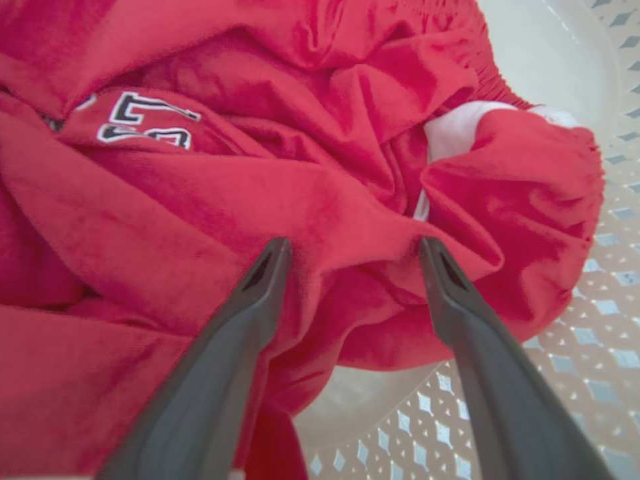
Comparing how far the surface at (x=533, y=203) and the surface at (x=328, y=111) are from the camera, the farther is the surface at (x=328, y=111).
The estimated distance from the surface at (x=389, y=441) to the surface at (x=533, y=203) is 4.8 inches.
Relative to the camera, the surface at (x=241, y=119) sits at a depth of 5.2 inches.
